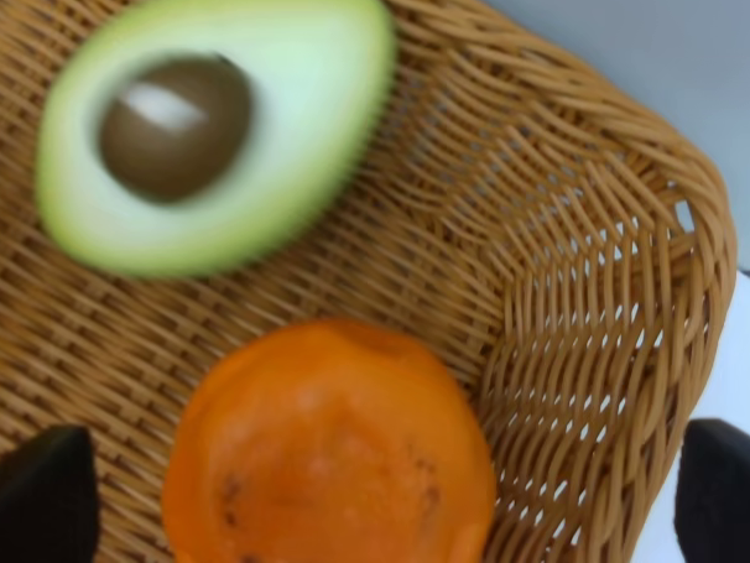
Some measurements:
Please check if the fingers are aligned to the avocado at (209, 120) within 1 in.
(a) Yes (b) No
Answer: b
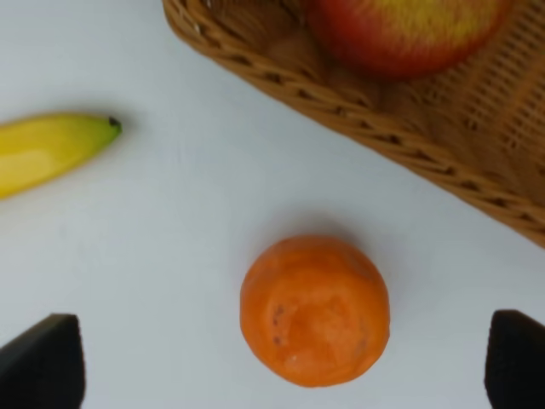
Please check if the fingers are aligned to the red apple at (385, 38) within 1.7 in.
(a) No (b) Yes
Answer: a
